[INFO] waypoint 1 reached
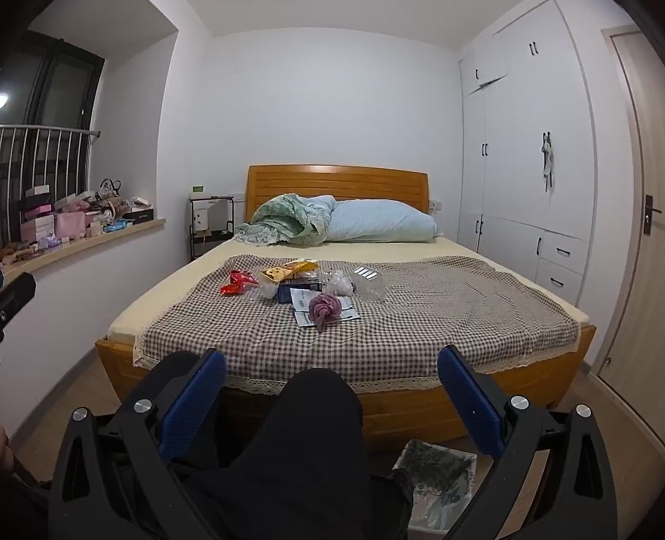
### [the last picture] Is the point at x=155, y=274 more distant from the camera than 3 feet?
yep

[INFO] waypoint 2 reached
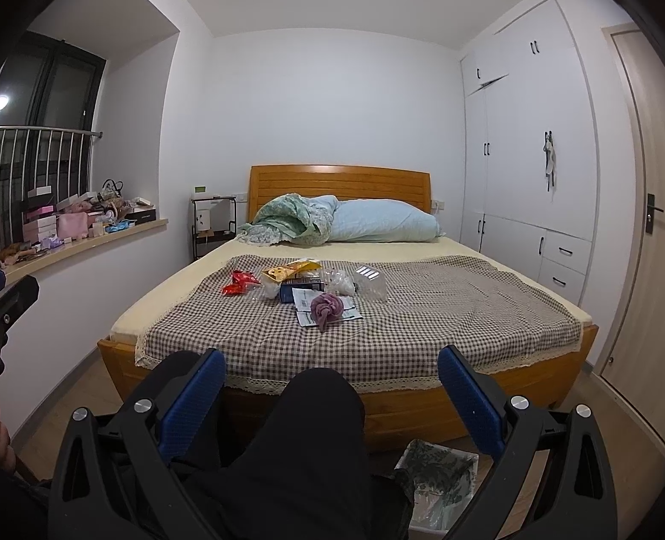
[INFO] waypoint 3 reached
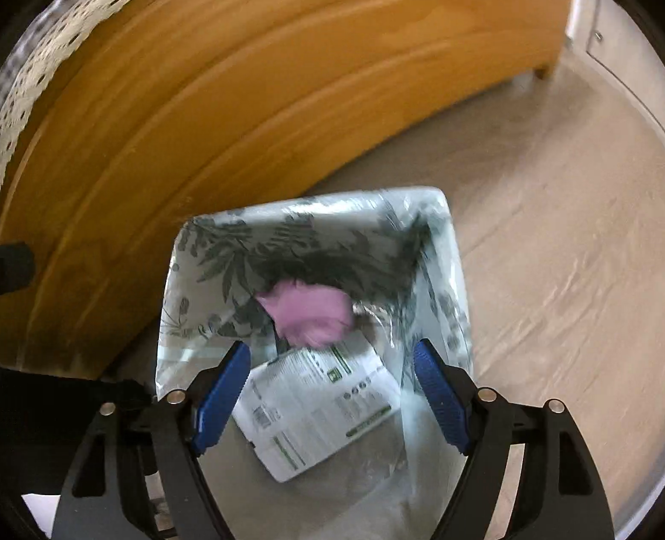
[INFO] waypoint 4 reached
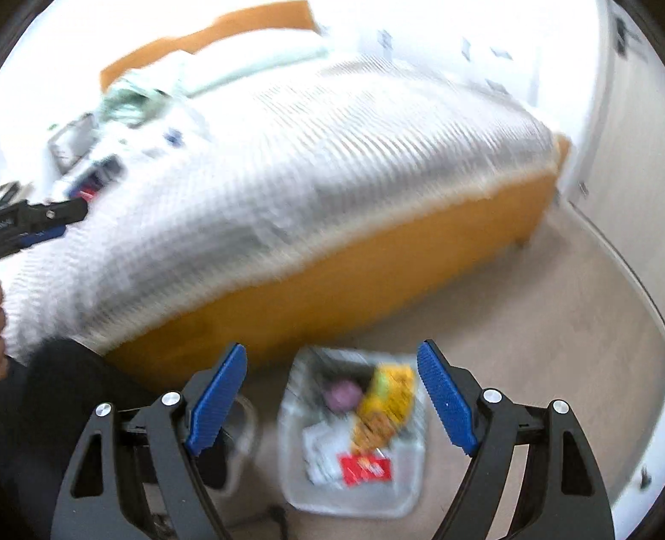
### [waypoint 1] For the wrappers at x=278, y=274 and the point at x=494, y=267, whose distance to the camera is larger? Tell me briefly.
That would be the point at x=494, y=267.

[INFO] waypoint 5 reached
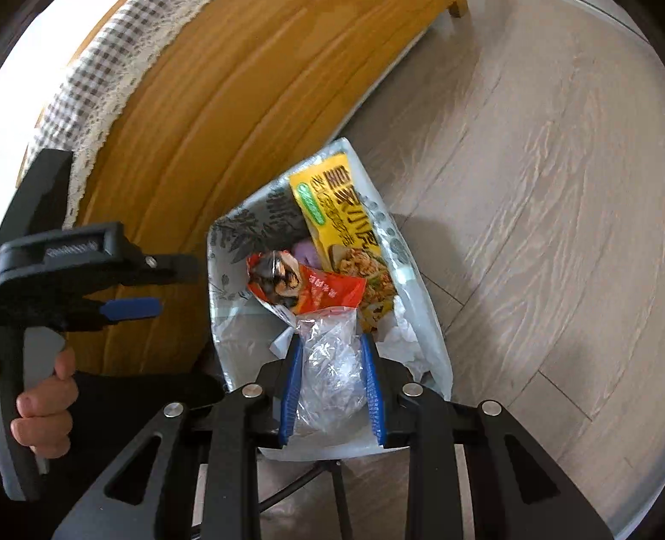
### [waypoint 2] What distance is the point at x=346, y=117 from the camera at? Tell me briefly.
The depth is 7.4 feet.

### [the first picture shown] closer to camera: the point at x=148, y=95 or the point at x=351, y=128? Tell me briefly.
The point at x=148, y=95.

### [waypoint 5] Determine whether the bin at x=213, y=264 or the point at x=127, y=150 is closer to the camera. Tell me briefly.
The point at x=127, y=150 sits closer.

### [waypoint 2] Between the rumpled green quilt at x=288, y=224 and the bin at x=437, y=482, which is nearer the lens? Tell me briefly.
Should be the bin.

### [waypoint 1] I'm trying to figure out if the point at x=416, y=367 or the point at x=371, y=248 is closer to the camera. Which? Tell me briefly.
The point at x=416, y=367 is closest.

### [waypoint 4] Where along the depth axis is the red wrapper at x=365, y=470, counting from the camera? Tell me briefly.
1.2 feet.

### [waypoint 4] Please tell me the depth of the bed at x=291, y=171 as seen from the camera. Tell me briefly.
The depth is 0.9 feet.

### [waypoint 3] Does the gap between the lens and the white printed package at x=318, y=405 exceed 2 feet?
nope

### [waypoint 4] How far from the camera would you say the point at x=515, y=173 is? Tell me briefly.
Close to 1.3 feet.

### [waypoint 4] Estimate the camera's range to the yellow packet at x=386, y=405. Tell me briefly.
The camera is 1.2 feet from the yellow packet at x=386, y=405.

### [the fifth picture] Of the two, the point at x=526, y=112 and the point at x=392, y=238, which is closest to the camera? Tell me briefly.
The point at x=392, y=238, by the look of it.

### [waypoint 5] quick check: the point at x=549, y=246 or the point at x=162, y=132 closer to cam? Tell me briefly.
The point at x=162, y=132 is nearer.

